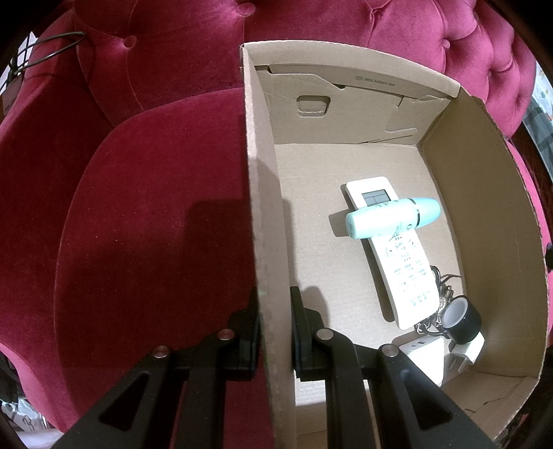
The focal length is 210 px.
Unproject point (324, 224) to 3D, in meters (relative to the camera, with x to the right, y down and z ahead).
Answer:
(0.046, -0.012, 0.180)

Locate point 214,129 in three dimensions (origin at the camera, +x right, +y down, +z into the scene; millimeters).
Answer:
(-69, -133, 231)

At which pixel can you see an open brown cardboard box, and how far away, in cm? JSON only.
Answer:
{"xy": [258, 193], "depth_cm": 6.6}

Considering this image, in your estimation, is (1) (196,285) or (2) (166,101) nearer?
(1) (196,285)

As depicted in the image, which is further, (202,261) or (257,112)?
(202,261)

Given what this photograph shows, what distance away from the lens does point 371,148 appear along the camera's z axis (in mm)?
206

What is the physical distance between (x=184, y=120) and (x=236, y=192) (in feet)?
0.515

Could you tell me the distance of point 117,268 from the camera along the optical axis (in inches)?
6.76

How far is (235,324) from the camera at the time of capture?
84 mm

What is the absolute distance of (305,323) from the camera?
0.085m

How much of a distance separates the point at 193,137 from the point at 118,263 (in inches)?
6.64

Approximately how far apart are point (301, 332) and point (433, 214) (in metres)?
0.143

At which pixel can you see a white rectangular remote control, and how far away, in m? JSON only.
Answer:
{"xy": [397, 256], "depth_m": 0.147}

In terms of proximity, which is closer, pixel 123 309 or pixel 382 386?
pixel 382 386

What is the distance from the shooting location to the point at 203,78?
0.813 ft

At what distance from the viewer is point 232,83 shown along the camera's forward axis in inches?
10.41

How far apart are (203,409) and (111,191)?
0.266 metres

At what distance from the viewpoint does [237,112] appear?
0.793ft

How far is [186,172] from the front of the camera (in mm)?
208

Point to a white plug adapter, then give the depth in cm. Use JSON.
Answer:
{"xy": [429, 349], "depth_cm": 12.0}
